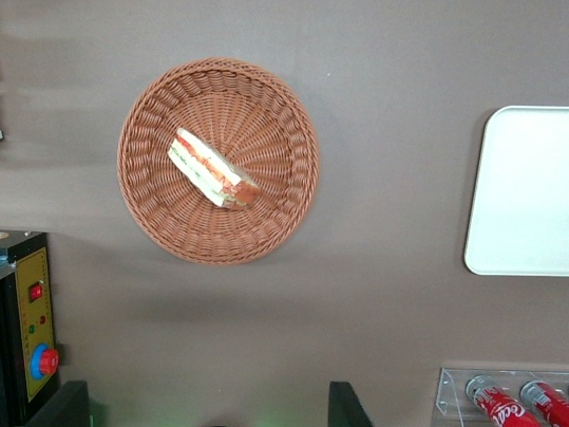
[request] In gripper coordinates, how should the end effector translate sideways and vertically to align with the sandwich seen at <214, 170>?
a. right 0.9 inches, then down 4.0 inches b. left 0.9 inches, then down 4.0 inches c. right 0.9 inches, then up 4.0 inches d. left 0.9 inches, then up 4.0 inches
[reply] d
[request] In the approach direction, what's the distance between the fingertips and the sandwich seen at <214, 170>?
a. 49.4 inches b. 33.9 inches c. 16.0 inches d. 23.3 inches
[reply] c
